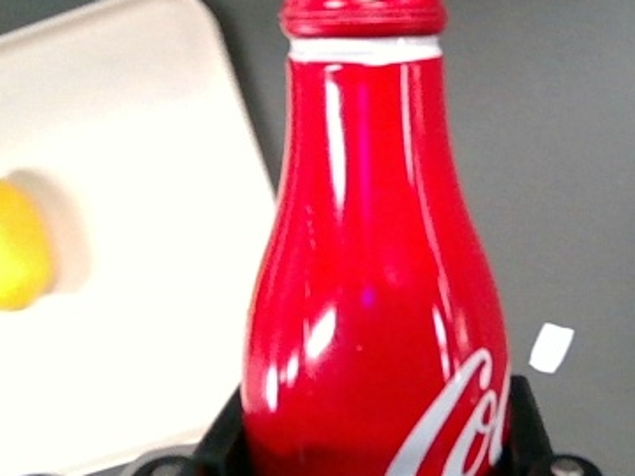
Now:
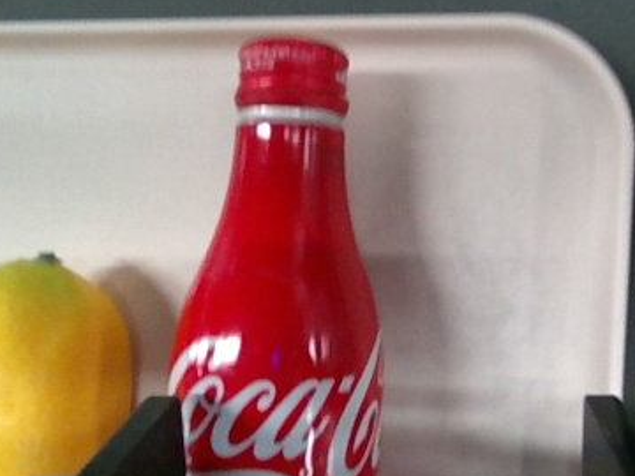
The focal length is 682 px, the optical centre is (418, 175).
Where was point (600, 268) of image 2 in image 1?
[222, 86]
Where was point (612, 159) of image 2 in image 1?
[208, 36]
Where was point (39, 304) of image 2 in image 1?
out of view
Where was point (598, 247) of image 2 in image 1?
[217, 77]
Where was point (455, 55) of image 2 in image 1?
[121, 12]
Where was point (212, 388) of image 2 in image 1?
moved
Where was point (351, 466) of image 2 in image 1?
moved
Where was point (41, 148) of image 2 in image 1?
out of view
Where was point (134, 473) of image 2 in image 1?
on the gripper
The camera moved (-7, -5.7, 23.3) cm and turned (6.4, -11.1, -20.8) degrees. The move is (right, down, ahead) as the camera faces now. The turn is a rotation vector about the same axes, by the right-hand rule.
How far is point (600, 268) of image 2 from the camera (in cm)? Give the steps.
Match in image 1: (222, 86)
Lens distortion: small
With the camera's turn undone = (222, 86) rotated by (-6.4, 11.1, 20.8) degrees = (387, 125)
Disparity in x = 387 − 600 = -213 px
Pixels from centre = 387 − 418 = -31 px
Depth = (focal length × move right − pixels from centre × move ahead) ÷ disparity = (682 × (-7) − (-31) × 23.3) ÷ (-213) = (-4774 − (-722.3)) ÷ (-213) = -4051.7 ÷ (-213) = 19.0 cm
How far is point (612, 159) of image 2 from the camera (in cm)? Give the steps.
Match in image 1: (208, 36)
Lens distortion: small
With the camera's turn undone = (208, 36) rotated by (-6.4, 11.1, 20.8) degrees = (392, 77)
Disparity in x = 392 − 612 = -220 px
Pixels from centre = 392 − 418 = -26 px
Depth = (focal length × move right − pixels from centre × move ahead) ÷ disparity = (682 × (-7) − (-26) × 23.3) ÷ (-220) = (-4774 − (-605.8)) ÷ (-220) = -4168.2 ÷ (-220) = 18.9 cm
